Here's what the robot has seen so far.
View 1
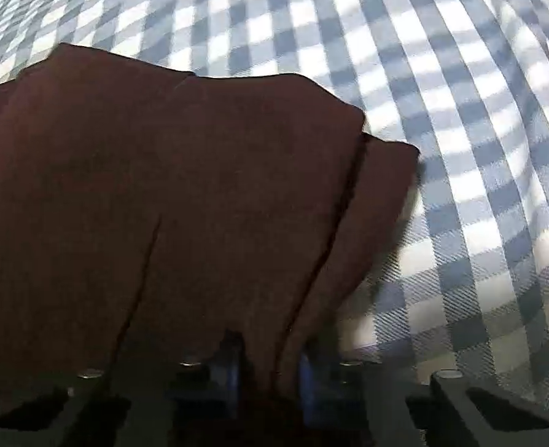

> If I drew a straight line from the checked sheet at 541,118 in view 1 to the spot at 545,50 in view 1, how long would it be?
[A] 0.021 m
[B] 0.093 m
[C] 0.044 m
C
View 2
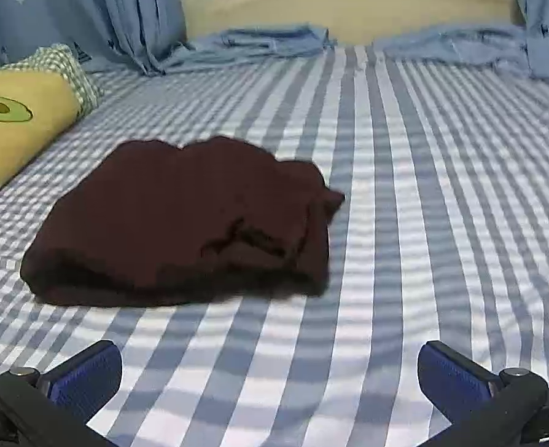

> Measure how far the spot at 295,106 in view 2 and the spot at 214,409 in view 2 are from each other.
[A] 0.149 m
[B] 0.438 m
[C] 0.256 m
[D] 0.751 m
D
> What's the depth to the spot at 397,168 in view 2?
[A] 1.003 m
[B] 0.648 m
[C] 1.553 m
B
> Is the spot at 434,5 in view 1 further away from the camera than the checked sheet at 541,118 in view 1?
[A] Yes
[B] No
A
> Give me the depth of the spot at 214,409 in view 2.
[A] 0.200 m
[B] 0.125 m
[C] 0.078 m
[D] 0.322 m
D
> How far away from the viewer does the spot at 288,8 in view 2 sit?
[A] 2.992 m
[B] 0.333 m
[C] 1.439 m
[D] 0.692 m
C
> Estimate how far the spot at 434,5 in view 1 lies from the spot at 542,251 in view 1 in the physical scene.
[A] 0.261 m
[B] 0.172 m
B
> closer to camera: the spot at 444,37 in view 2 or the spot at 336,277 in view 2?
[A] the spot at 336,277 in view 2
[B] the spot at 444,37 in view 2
A
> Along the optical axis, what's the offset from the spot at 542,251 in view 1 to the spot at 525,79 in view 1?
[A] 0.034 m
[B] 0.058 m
A
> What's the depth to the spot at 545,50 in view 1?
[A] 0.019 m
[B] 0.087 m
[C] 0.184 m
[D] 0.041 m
C
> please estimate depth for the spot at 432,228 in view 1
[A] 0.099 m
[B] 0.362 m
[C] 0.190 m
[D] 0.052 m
C
